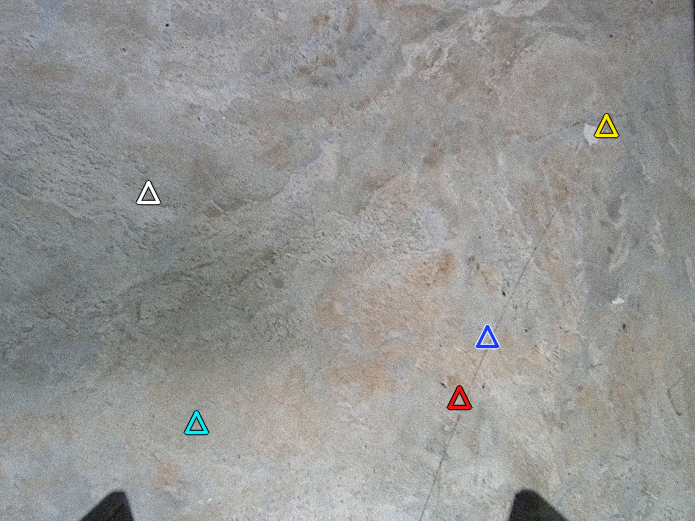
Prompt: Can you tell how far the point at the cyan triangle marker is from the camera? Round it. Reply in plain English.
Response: That's 19 cm.

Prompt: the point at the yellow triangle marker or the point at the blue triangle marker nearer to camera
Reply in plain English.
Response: That would be the point at the blue triangle marker.

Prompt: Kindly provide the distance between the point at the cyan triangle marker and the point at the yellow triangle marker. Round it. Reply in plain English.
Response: About 33 cm.

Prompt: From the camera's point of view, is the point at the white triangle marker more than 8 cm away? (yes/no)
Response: Yes.

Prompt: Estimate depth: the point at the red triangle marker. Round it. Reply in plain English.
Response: About 24 cm.

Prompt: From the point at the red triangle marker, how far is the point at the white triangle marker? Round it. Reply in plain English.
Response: I get 19 cm.

